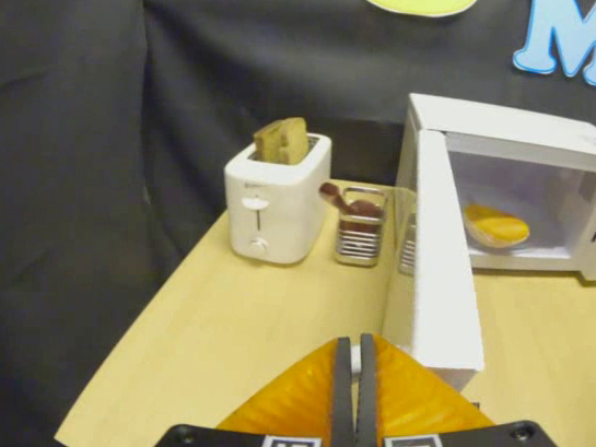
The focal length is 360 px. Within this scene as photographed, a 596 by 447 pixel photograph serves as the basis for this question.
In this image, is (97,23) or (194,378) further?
(97,23)

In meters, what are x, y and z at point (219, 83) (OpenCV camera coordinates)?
(-0.197, -0.365, 0.751)

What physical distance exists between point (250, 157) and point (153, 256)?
57.6 cm

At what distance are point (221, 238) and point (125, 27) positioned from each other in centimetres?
58.1

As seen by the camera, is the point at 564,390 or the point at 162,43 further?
the point at 162,43

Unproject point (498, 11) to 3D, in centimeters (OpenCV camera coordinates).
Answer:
(43.8, -54.2, 55.6)

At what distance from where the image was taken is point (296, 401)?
9.9cm

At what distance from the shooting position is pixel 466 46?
2.031 ft

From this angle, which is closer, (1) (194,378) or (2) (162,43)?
(1) (194,378)

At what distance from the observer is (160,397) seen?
0.342 m

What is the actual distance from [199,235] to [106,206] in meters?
0.323

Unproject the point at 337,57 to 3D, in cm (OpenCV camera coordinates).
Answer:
(7.5, -40.6, 67.5)

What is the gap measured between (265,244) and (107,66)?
56.1 centimetres

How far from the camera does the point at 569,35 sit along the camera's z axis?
531mm

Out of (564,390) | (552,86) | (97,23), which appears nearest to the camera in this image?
(564,390)

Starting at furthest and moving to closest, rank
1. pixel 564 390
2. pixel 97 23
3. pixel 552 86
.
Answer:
1. pixel 552 86
2. pixel 97 23
3. pixel 564 390

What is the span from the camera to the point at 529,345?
0.388 meters

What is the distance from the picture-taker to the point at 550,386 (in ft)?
1.036

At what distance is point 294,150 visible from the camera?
1.788 ft

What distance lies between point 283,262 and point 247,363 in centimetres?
21.0

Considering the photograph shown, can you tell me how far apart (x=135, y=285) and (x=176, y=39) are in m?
0.725

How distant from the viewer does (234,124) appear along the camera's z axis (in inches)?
31.70

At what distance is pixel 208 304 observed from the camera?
48.6cm
